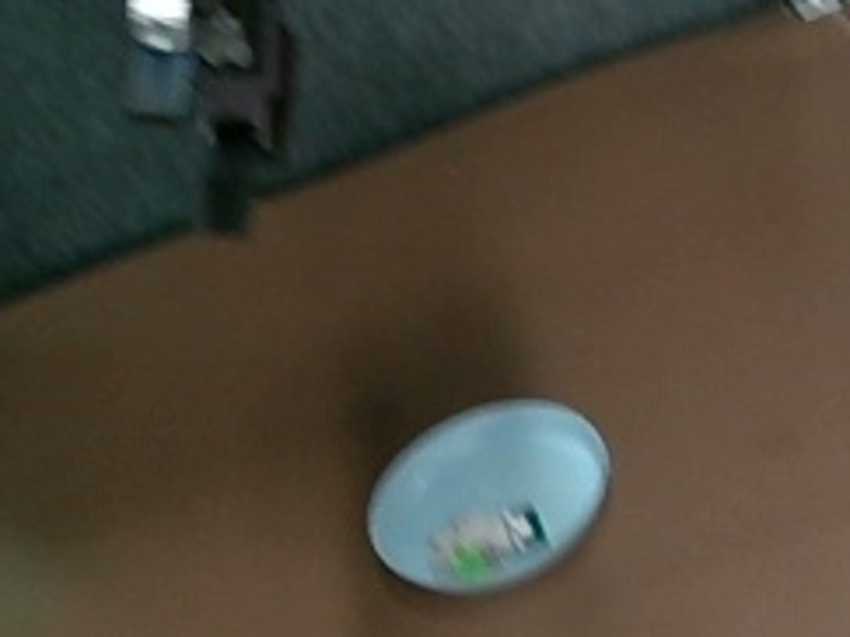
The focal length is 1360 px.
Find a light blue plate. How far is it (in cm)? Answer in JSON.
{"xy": [491, 491], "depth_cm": 100.8}
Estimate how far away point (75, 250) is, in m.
1.553
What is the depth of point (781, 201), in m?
1.203
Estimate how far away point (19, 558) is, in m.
1.161
